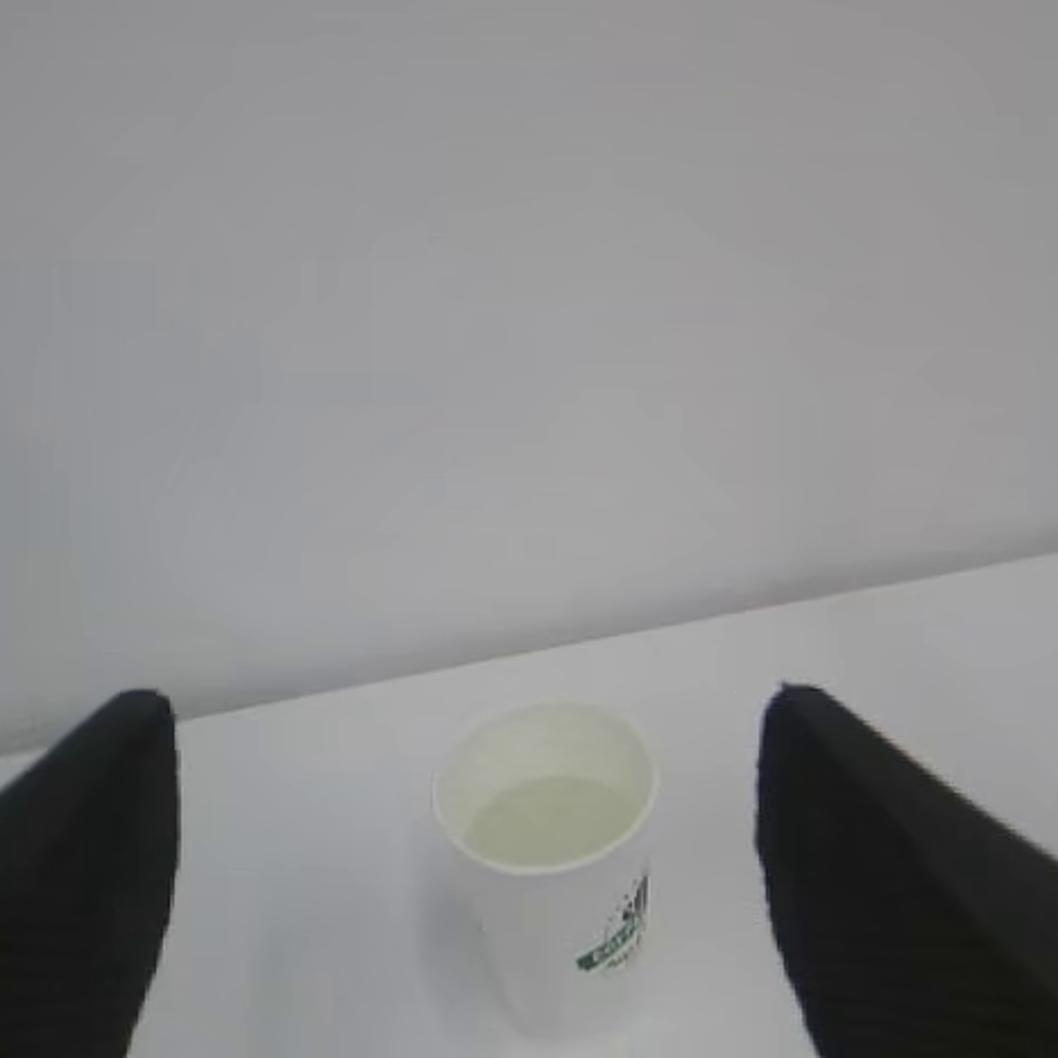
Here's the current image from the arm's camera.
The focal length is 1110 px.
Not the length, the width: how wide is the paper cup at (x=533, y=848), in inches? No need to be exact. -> 3 inches
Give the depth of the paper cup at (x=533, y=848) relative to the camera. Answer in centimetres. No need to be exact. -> 43 centimetres
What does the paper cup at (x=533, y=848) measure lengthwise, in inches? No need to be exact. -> 5 inches
